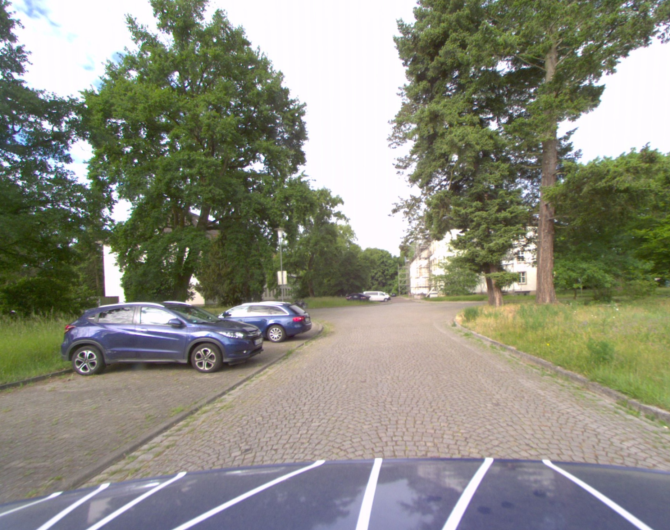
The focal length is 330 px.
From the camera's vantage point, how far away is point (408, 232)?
23072 millimetres

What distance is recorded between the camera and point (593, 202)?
1415cm

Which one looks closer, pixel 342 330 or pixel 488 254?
pixel 342 330

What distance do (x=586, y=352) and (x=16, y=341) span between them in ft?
42.3

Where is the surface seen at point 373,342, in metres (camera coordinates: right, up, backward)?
(1.43, -2.74, -11.33)

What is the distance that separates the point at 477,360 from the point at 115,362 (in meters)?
8.17

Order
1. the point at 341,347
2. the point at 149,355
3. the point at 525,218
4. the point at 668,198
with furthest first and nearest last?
the point at 525,218 > the point at 668,198 > the point at 341,347 > the point at 149,355

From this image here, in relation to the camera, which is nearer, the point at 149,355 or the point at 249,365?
the point at 149,355

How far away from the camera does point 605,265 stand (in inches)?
587

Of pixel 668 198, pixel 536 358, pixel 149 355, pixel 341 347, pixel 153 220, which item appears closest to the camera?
pixel 536 358

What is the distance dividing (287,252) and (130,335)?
53.5m

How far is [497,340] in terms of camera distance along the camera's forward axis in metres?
9.37

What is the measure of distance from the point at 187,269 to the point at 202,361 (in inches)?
950

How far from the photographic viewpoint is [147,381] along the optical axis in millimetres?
7630

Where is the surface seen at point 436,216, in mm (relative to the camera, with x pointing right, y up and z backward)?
(5996, 2750, -18561)

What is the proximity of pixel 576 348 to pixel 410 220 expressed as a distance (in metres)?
18.7

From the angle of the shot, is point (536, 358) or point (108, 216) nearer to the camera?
point (536, 358)

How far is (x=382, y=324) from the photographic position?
677 inches

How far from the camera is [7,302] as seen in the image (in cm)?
2612

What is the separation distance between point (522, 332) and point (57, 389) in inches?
452

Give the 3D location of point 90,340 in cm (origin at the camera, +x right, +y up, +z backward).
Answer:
(-518, -167, -779)

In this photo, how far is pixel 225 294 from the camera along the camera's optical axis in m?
47.4

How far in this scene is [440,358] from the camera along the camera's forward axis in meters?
7.87
